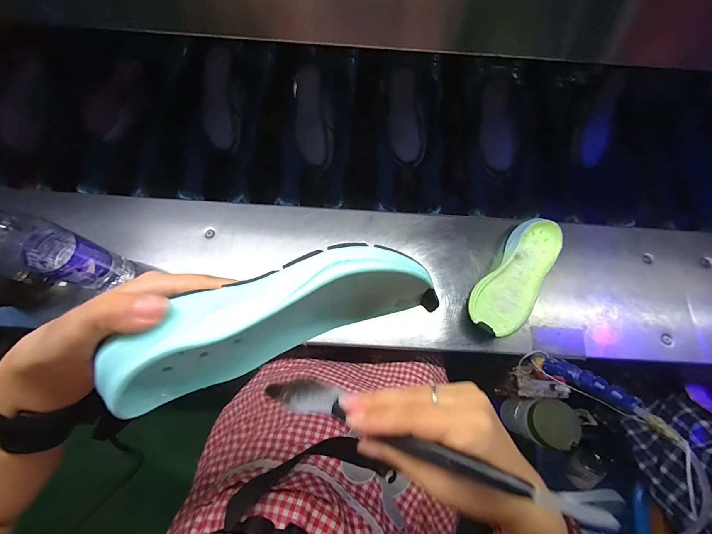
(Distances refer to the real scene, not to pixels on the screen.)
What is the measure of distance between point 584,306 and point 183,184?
30.27 inches

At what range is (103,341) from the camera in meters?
0.175

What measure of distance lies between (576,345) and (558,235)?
0.596 ft

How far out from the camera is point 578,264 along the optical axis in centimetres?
56.7

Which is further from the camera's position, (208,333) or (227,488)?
(227,488)

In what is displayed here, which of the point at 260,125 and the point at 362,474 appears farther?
the point at 260,125

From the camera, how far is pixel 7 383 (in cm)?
20.2

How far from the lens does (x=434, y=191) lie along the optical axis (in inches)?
25.85

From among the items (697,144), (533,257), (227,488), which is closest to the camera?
(227,488)

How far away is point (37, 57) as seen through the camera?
60.1 cm

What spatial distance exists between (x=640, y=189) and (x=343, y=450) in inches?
32.52

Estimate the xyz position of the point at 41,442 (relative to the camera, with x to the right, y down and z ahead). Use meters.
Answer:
(-0.226, 0.126, 0.233)

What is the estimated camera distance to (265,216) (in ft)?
1.902

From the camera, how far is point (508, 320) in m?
0.507

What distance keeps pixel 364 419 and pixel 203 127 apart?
2.206 ft

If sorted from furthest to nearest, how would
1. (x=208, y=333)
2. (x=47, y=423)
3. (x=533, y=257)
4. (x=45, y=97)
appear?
(x=45, y=97) > (x=533, y=257) > (x=47, y=423) > (x=208, y=333)

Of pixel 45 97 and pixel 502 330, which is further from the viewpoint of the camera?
pixel 45 97

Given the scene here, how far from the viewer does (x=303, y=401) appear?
0.228 m

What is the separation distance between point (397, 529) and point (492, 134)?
0.688 m

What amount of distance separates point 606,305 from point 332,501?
21.03 inches

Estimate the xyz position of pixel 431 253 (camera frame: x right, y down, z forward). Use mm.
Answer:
(133, -24, 572)

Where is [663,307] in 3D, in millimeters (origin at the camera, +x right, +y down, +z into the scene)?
(532, 70, 563)

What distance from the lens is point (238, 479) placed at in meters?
0.347
